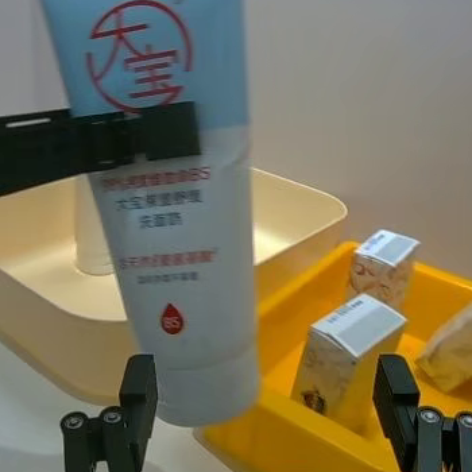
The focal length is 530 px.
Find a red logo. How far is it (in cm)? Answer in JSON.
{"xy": [126, 37], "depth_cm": 17.7}
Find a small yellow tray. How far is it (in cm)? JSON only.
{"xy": [281, 440], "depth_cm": 31.0}
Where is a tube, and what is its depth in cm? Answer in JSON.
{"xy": [146, 19], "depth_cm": 17.4}
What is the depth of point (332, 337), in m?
0.31
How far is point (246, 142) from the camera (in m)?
0.19
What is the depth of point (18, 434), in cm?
35.5
